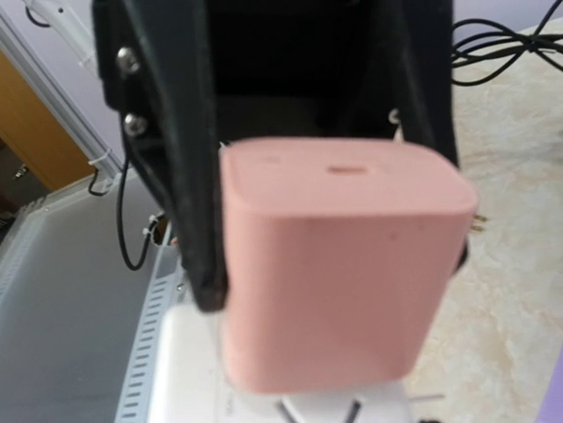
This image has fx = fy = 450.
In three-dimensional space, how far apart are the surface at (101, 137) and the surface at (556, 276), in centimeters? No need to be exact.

The distance is about 71 cm.

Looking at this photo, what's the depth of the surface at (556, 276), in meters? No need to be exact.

Estimated at 0.31 m.

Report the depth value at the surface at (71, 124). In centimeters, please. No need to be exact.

Close to 73 cm.

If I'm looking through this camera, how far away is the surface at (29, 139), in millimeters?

Somewhere near 1536 mm.

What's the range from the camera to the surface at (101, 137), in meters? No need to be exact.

About 0.76 m from the camera.

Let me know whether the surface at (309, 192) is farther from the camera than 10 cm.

Nope.

